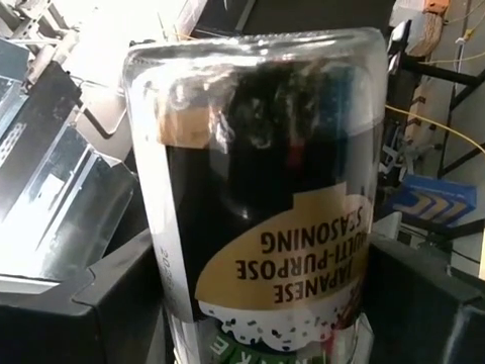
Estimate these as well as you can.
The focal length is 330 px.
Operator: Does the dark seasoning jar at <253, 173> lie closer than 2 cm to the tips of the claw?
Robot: Nope
